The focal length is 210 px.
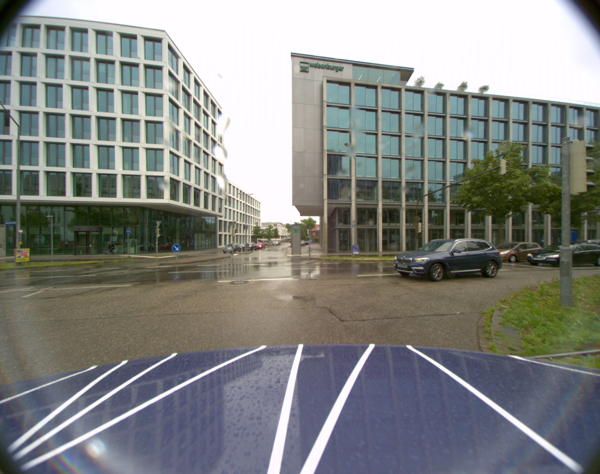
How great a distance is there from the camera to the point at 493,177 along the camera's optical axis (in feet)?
64.7

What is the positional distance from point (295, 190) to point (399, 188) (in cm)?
1577

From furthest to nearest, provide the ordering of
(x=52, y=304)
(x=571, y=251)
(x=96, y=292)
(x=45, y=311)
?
(x=96, y=292)
(x=52, y=304)
(x=45, y=311)
(x=571, y=251)

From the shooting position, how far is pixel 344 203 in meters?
30.0

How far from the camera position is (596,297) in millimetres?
5867

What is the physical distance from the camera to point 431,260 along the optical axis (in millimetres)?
8356

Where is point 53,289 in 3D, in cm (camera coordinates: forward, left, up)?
(761, 893, -182)

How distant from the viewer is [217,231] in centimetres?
4942

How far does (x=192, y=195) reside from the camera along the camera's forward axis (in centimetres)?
3157

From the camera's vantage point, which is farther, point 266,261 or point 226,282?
point 266,261

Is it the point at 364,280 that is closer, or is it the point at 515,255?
the point at 364,280

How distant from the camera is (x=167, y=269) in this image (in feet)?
43.4

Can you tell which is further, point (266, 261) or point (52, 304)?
point (266, 261)

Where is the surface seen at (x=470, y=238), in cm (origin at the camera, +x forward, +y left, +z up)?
(3287, -2644, 17)

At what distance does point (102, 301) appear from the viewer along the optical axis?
6.12 metres

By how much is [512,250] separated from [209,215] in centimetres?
4112

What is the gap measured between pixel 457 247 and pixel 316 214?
32.9 metres

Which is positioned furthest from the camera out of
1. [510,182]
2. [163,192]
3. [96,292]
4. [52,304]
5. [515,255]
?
[163,192]

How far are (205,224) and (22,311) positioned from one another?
41586mm

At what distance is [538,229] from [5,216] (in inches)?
6074

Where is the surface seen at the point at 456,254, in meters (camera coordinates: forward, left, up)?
(8.58, -6.33, -0.63)

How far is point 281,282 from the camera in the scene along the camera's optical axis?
29.0ft

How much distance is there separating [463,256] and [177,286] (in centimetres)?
1131
